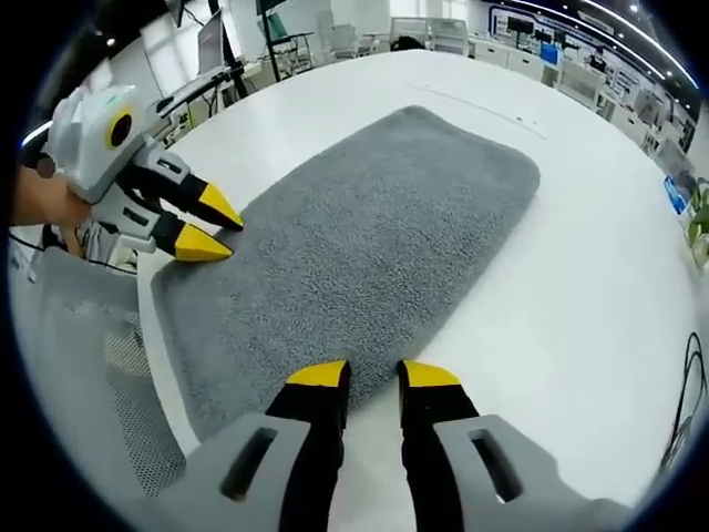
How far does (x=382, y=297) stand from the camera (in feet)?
0.47

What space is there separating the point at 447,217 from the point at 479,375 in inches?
4.40

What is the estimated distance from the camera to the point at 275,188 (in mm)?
210

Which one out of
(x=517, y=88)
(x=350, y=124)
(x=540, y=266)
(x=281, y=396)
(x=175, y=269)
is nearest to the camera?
(x=281, y=396)

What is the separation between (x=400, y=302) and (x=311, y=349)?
6.1cm

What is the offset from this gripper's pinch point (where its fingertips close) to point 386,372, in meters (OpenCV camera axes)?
(0.001, 0.008, -0.007)

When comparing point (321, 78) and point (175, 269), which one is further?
point (321, 78)

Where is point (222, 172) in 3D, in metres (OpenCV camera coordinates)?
(-0.205, -0.126, 0.275)

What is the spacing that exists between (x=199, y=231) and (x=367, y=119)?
265mm

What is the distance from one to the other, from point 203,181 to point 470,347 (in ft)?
0.80

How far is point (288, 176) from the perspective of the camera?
0.22 meters

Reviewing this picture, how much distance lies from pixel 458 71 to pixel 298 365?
2.456ft

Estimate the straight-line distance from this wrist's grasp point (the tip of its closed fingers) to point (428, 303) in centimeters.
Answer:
4.1

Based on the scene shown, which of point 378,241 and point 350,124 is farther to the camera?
point 350,124

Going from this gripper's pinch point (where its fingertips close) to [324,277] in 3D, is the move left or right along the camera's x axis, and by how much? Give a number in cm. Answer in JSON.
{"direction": "left", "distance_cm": 3.8}

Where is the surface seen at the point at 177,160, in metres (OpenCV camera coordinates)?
(-0.167, -0.089, 0.144)

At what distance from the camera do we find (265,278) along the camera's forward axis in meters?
0.16

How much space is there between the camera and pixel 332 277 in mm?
153

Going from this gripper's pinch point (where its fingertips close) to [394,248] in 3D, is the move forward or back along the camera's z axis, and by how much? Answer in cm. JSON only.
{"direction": "forward", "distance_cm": 3.0}

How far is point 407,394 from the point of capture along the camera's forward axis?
78mm

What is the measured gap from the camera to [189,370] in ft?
0.42

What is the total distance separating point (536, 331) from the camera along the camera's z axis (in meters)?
0.12

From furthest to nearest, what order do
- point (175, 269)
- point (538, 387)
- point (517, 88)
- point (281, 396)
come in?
1. point (517, 88)
2. point (175, 269)
3. point (538, 387)
4. point (281, 396)

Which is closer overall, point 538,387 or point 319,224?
point 538,387

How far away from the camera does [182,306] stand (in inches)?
6.08

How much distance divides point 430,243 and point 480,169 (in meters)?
0.10

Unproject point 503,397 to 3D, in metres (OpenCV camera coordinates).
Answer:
(0.084, 0.083, 0.105)
